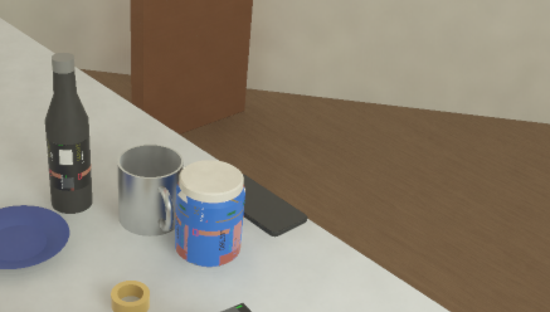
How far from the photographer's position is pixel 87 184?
105.3 centimetres

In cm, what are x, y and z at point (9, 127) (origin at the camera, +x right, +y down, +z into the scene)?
(-45.4, -4.9, 125.3)

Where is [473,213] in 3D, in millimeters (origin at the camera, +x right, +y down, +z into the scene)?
(716, 208, 2815)

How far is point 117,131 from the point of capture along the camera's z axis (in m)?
1.274

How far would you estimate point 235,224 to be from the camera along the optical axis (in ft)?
3.173

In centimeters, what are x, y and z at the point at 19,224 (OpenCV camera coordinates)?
(-35.5, 9.6, 101.8)

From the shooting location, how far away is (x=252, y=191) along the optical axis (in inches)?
44.77

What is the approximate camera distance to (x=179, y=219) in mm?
966

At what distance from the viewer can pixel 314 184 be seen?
288.5 centimetres

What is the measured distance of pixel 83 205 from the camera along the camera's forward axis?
3.486 ft

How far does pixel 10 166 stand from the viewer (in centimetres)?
115.0

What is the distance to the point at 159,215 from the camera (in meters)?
1.019
